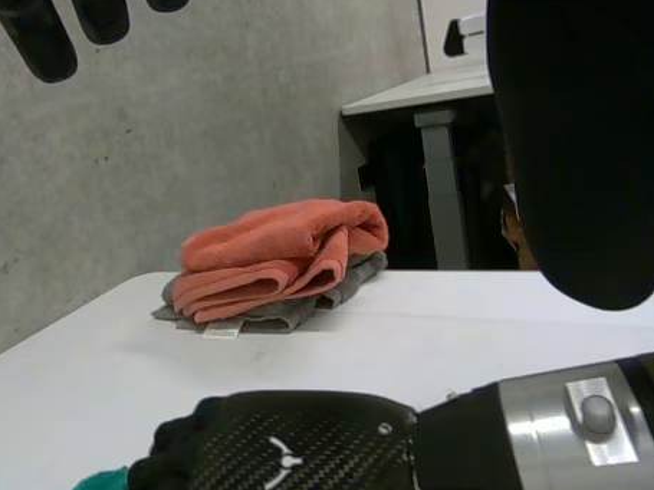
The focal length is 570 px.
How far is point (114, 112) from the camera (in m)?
0.96
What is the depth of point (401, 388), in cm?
50.1
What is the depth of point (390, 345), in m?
0.57
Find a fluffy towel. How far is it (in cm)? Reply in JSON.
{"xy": [288, 252], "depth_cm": 62.1}
